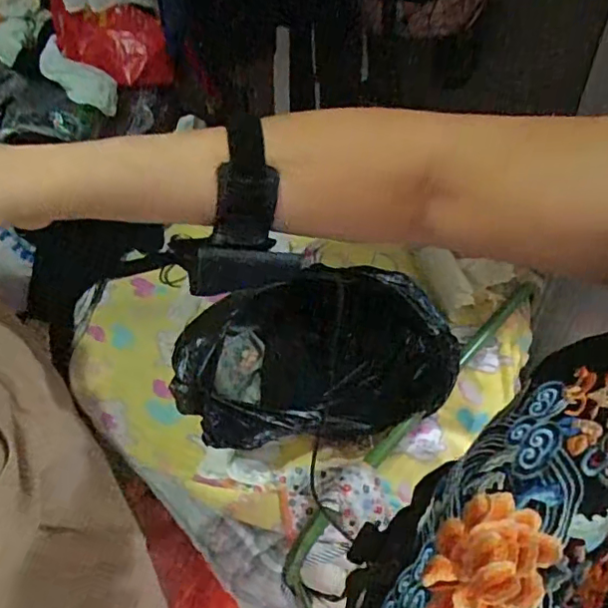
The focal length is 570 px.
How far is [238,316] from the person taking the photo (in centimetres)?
84.8

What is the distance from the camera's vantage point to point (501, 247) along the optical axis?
346 millimetres

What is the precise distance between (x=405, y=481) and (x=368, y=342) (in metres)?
0.22

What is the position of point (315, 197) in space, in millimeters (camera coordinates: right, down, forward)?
(7, -65, 343)

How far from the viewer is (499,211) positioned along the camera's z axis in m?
0.33

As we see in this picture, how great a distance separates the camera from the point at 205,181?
1.087 ft

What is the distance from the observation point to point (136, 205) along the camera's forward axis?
0.33 meters

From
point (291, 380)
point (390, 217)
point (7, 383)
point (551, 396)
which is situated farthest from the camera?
point (291, 380)

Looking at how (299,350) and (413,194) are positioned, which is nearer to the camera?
(413,194)

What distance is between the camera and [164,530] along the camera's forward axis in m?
1.26

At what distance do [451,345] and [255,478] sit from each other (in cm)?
36.4

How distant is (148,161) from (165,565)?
3.822 feet

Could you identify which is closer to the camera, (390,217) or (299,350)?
(390,217)

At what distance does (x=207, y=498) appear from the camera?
0.89 metres

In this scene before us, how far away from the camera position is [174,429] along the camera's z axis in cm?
93.6

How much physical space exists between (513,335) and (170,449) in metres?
0.61

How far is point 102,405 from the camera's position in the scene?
100.7cm

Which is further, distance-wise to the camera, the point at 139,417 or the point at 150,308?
the point at 150,308

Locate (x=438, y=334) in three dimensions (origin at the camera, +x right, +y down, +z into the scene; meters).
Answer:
(0.196, 0.045, 0.827)

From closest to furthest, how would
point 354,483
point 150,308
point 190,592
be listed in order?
1. point 354,483
2. point 150,308
3. point 190,592

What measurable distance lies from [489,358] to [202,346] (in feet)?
1.65

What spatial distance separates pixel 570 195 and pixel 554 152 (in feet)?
0.08

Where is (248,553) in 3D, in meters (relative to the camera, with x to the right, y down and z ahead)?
(-0.082, 0.369, 0.835)
